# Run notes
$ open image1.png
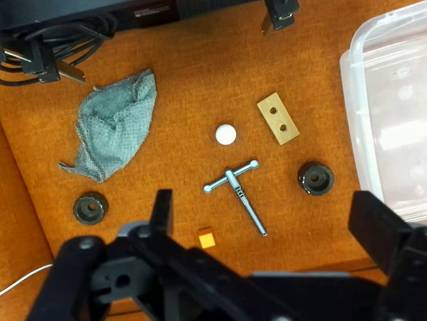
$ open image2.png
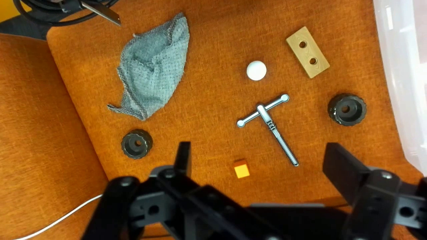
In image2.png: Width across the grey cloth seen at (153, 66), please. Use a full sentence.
Side to side, the width of the grey cloth seen at (153, 66) is about 12.6cm.
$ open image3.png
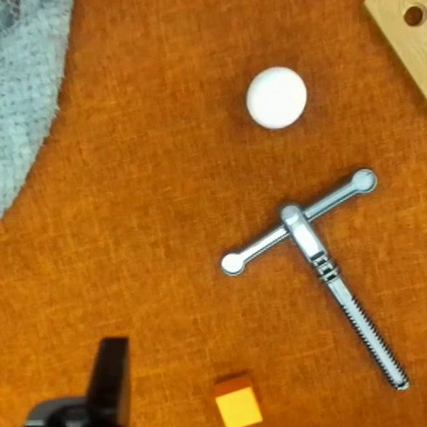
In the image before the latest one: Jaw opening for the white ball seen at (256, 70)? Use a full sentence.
The physical width of the white ball seen at (256, 70) comes out to 3.7cm.
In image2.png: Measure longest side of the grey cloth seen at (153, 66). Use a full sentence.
The longest visible dimension of the grey cloth seen at (153, 66) is 19.2cm.
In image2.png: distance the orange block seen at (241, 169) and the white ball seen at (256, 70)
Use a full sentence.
The estimated distance from the white ball seen at (256, 70) to the orange block seen at (241, 169) is 19.9cm.
